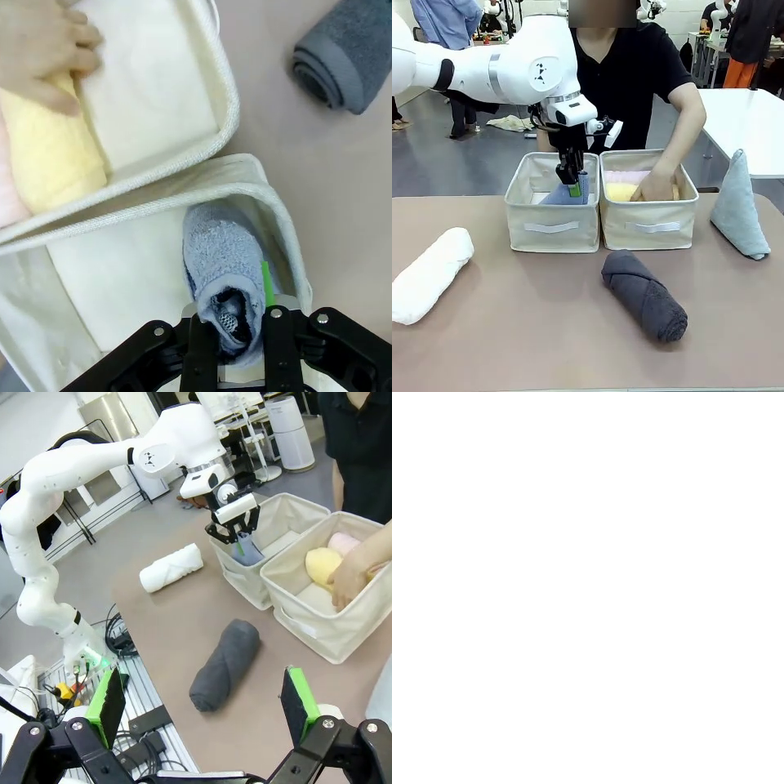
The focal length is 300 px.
<question>Please tell me whether the yellow towel located at (51, 156) or the dark grey towel located at (361, 49) is farther from the camera.</question>
<answer>The yellow towel.</answer>
<question>From where the camera stands, is the point at (295, 208) or the point at (242, 256) closer?</question>
<answer>The point at (242, 256).</answer>
<question>how far is it the dark grey towel located at (361, 49) to the yellow towel located at (51, 156)
I need it in cm.</question>
<answer>26.6 centimeters.</answer>
<question>Estimate how far the lavender-blue towel located at (222, 254) lies from the point at (3, 339) in the physical scene. I need it in cm.</question>
<answer>25.3 centimeters.</answer>
<question>What's the camera's distance to the lavender-blue towel located at (222, 254) (cm)?</question>
<answer>12.5 centimeters.</answer>
<question>For my depth test, please say which of the point at (269, 169) and the point at (20, 178) is the farther object.</question>
<answer>The point at (269, 169).</answer>
<question>how far the point at (20, 178) from the point at (242, 256)
I need it in cm.</question>
<answer>21.3 centimeters.</answer>
